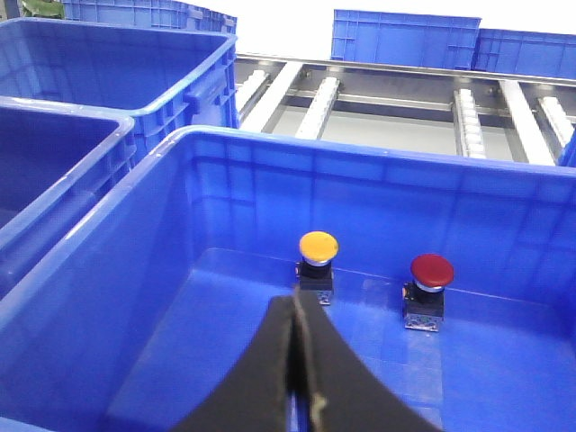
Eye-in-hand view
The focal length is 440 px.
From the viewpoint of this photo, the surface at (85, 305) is 0.32 meters away.
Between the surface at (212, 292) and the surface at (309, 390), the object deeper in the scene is the surface at (212, 292).
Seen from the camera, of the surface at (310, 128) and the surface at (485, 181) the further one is the surface at (310, 128).
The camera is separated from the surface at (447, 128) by 0.92 meters.
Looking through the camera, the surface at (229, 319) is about 0.44 meters away.
